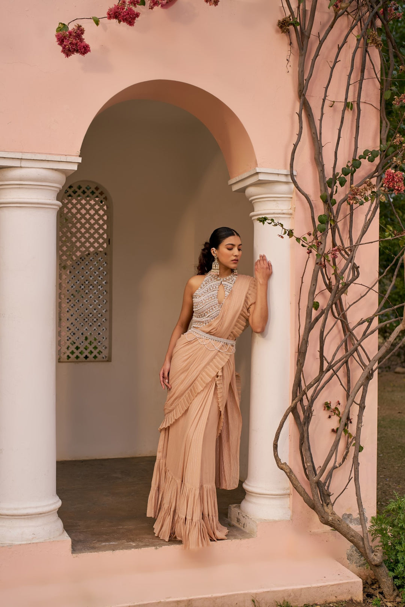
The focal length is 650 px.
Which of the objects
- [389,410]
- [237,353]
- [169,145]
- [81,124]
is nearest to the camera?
[81,124]

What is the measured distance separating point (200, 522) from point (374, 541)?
123 centimetres

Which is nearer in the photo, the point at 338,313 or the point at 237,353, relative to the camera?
the point at 338,313

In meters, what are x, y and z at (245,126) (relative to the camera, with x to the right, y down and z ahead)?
(0.25, -1.05, 3.83)

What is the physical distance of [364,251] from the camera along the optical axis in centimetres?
410

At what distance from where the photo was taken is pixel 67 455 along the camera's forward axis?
19.3 ft

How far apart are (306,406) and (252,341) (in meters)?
0.51

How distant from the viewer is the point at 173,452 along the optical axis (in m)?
3.82

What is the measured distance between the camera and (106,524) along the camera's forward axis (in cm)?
402

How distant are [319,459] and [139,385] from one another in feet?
8.29

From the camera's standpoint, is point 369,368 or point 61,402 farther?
point 61,402

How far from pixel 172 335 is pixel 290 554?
58.4 inches

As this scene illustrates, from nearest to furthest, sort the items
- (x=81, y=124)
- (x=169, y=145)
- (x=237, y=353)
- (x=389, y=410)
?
(x=81, y=124) → (x=237, y=353) → (x=169, y=145) → (x=389, y=410)

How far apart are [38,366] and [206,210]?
3005 mm

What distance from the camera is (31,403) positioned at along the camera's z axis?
11.2 ft

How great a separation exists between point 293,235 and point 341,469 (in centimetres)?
150

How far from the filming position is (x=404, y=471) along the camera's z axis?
7.07m

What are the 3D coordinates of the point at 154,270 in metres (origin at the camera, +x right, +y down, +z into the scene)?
(-0.46, -0.32, 6.25)

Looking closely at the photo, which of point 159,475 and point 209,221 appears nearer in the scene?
point 159,475

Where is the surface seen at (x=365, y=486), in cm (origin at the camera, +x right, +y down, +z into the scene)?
(103, 115, 409)

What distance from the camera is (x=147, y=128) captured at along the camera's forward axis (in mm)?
6234

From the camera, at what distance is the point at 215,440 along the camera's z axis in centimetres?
376

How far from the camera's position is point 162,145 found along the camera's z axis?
6.30 meters
